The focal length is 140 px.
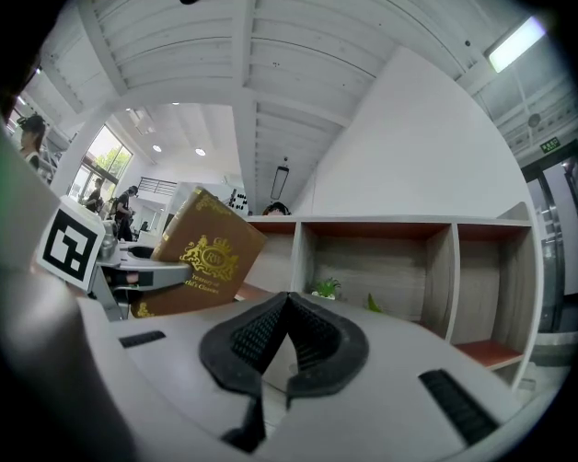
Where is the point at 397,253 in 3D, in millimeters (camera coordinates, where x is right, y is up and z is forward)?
(271, -59, 294)

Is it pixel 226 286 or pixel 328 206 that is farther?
pixel 328 206

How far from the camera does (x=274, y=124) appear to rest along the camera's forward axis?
1614mm

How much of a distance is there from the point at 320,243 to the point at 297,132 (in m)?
1.92

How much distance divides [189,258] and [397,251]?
432 mm

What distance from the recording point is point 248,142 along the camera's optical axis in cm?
184.9

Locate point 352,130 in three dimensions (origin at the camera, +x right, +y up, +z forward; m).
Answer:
(0.678, 1.080, 1.206)

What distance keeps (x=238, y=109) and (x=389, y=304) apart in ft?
6.60

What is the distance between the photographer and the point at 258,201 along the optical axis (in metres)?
4.21

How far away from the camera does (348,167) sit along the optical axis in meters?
1.22

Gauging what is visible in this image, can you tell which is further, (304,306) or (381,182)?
(381,182)

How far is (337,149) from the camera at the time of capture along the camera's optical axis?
5.019ft

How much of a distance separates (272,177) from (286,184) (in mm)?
366

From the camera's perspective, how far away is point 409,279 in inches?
10.41

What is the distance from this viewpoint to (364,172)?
95.6 centimetres

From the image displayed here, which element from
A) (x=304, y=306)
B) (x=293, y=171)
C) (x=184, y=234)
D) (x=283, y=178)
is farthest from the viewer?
(x=293, y=171)

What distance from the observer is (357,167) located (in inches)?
41.80

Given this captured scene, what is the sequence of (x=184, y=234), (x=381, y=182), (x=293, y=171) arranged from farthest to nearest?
(x=293, y=171) > (x=381, y=182) > (x=184, y=234)

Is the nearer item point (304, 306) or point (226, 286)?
point (304, 306)

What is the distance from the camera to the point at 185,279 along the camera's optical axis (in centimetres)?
16.0

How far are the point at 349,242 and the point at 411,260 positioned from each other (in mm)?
169

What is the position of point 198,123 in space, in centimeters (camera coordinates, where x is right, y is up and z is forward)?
(-220.4, 256.9, 246.7)

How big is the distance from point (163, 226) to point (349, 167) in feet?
11.11
